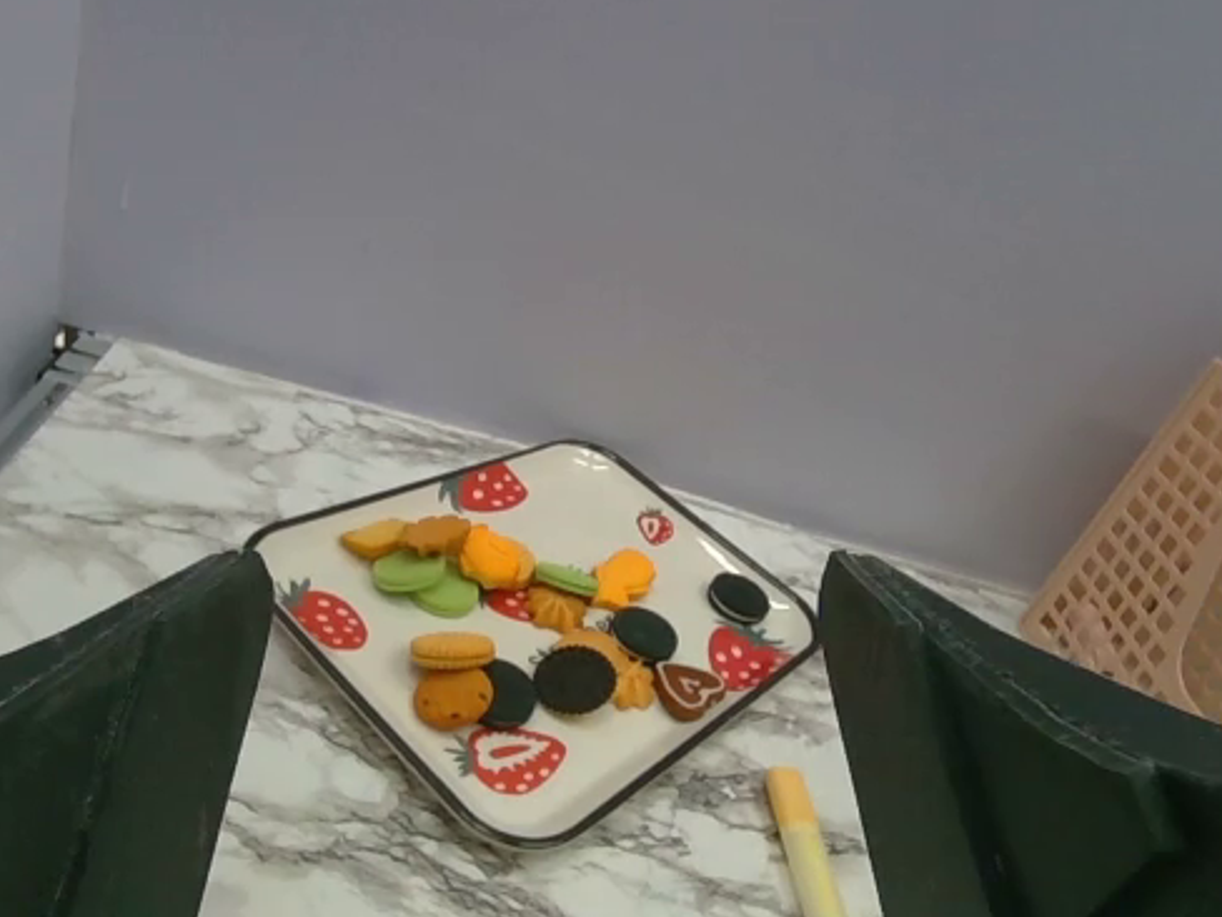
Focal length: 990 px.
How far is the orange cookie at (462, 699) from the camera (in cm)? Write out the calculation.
Physical span ≈ 4.2 cm
Endpoints: (414, 703), (491, 697)
Span in the image = √((491 − 414)² + (703 − 697)²) = 77 px
Distance from the camera = focal length × physical span ÷ span in the image = 990 × 4.2 ÷ 77 = 54.0 cm
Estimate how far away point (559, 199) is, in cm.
71.5
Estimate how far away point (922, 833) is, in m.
0.108
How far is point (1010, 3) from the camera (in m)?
0.646
